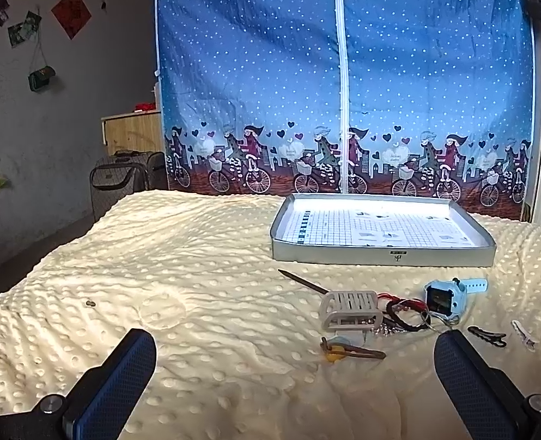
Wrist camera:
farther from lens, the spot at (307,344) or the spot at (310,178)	The spot at (310,178)
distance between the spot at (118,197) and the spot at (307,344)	4 ft
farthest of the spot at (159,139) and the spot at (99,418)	The spot at (159,139)
